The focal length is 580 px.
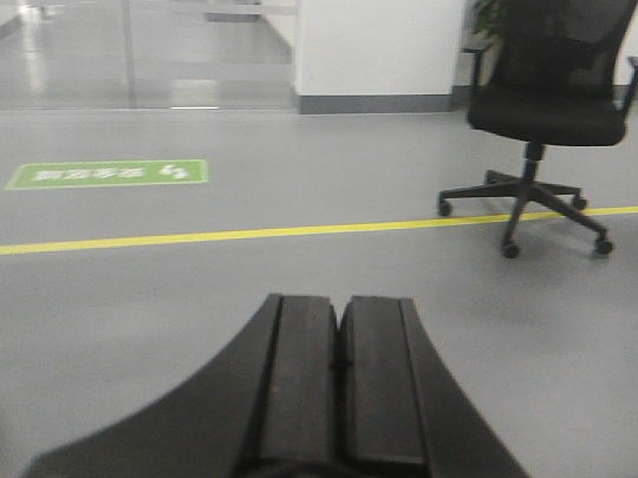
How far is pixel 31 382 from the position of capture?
1.353m

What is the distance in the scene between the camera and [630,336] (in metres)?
1.633

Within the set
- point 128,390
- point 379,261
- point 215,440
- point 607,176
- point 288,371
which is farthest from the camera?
point 607,176

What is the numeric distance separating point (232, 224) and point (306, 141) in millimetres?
1099

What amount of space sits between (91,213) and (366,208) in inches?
41.07

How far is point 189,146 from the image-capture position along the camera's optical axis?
114.70 inches

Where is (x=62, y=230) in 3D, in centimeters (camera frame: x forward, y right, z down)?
(203.3, -88.7, -3.0)

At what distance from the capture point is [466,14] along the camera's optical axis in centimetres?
333.1

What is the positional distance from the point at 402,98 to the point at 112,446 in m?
3.556

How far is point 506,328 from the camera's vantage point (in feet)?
5.367

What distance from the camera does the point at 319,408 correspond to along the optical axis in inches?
3.56

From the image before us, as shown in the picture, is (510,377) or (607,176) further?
(607,176)

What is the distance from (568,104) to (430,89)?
157.3 cm

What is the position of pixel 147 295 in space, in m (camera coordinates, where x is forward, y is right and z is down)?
(1.690, -0.493, 0.162)

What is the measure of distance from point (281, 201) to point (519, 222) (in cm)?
94.3

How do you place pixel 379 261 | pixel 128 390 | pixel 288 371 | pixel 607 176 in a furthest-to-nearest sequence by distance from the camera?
pixel 607 176 > pixel 379 261 > pixel 128 390 > pixel 288 371

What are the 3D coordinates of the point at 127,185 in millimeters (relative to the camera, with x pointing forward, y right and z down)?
(2430, -798, -222)

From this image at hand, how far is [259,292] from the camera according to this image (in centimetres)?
173.1

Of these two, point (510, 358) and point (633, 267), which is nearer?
point (510, 358)

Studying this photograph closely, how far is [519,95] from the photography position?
82.83 inches

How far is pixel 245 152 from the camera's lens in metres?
2.882

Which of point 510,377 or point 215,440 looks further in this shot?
point 510,377

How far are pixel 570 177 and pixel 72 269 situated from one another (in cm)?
215.9
